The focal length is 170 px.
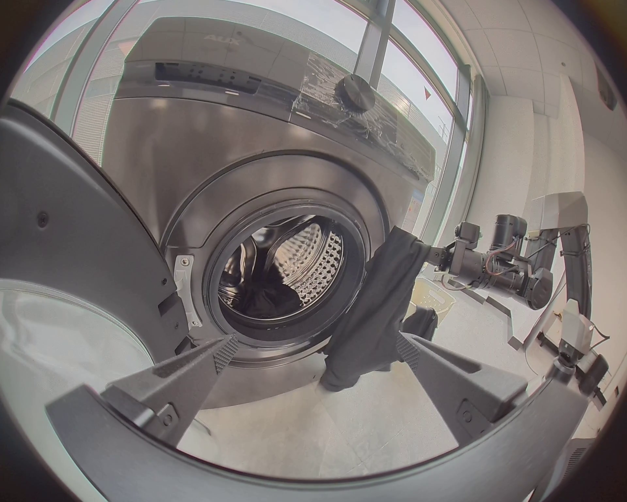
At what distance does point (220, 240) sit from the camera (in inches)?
7.93

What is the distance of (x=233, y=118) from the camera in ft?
0.465

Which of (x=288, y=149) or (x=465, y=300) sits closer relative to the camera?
(x=288, y=149)

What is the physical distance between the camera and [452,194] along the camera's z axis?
158.0 centimetres

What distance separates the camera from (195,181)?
0.509 ft

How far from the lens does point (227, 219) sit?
196mm

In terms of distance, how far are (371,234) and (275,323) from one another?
0.308m

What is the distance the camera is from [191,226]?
17.8 cm

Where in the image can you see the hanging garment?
(379,300)

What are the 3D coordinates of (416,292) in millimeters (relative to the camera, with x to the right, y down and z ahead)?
(615, 246, 894)

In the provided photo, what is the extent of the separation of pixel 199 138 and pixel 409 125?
356 mm

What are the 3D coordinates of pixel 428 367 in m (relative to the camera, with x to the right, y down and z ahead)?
(0.056, 0.056, 0.061)

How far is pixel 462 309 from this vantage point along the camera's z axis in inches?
53.20

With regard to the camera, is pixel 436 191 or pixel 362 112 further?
pixel 436 191

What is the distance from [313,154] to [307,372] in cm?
57.3

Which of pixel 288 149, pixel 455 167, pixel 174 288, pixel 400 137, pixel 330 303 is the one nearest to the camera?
pixel 174 288

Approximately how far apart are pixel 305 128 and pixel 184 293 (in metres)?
0.272

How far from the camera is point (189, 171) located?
14.7cm
